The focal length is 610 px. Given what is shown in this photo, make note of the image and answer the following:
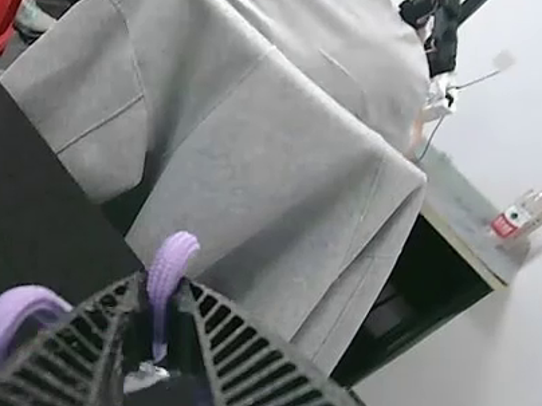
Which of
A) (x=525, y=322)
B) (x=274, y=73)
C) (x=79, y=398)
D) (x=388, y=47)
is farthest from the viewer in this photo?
(x=525, y=322)

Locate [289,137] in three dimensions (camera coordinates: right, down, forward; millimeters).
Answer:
(22, -80, 741)

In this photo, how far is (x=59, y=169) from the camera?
0.665m

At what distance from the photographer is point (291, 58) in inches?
32.18

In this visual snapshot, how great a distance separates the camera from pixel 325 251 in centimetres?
81.0

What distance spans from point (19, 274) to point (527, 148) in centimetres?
175.3

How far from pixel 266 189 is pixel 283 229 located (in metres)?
0.069

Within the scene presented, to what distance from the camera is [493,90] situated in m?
1.965

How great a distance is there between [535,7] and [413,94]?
120.4cm

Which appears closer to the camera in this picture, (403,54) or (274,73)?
(274,73)

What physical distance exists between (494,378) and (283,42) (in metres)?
1.435

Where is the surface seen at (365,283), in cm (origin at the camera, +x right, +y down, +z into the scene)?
(12.6, 10.8, 84.4)

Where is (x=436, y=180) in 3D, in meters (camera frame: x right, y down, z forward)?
(0.495, -0.070, 1.903)

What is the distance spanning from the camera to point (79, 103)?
77.6 centimetres

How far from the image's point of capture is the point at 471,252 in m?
1.657

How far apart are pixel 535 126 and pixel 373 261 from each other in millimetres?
1318

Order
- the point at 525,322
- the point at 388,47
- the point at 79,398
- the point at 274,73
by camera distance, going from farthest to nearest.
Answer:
the point at 525,322
the point at 388,47
the point at 274,73
the point at 79,398

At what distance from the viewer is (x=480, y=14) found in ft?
6.363

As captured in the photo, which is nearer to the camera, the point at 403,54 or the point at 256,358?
the point at 256,358

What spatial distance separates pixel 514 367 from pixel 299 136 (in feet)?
4.576

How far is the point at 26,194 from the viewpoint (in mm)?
600

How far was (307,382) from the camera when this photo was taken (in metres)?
0.097

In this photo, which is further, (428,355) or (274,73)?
(428,355)
